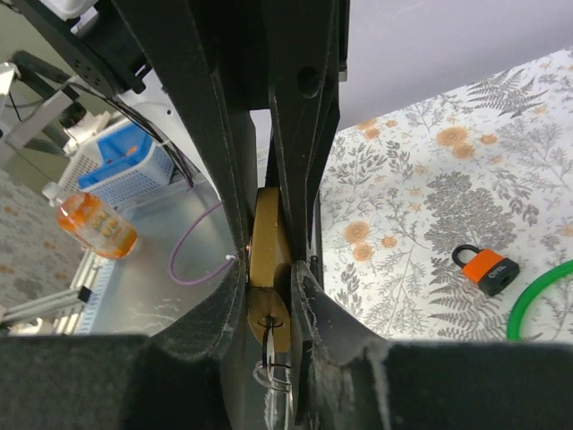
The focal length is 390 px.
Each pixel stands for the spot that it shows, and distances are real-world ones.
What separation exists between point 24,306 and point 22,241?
1.43 meters

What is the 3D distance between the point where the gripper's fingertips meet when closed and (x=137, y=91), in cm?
31.9

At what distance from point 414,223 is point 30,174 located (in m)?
2.33

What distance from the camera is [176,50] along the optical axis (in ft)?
0.37

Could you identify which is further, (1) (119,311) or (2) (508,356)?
(1) (119,311)

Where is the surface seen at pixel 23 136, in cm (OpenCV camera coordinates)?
(-48.9, -14.6, 69.8)

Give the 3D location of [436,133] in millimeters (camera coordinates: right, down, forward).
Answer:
(245, -132, 642)

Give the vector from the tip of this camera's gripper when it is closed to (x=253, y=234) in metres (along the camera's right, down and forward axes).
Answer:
(-0.006, -0.013, -0.009)

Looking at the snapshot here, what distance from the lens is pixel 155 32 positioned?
0.11 metres

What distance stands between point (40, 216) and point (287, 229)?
2438 mm

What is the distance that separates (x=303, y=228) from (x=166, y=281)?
612 millimetres

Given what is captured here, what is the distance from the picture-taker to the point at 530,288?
16.61 inches

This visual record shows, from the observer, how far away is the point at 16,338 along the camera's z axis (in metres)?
0.03

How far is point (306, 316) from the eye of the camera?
0.294 feet

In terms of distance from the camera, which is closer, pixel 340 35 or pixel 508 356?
pixel 508 356

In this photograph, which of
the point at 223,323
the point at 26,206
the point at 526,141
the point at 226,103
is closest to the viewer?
the point at 223,323

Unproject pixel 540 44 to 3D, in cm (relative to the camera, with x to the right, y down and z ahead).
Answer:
(44.0, -29.6, 68.5)

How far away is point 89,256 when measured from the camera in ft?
2.90

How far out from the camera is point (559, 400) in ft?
0.10

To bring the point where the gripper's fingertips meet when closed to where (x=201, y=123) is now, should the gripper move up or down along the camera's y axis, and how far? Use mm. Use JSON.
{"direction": "up", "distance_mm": 51}

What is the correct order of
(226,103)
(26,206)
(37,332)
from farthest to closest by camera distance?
(26,206) → (37,332) → (226,103)

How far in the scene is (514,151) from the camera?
1.814 feet

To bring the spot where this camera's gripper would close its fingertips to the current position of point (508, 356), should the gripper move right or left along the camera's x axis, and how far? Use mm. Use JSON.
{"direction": "right", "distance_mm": 25}

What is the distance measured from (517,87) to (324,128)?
1.991ft

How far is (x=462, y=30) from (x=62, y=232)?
2.30m

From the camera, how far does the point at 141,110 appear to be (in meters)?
0.41

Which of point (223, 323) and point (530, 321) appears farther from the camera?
point (530, 321)
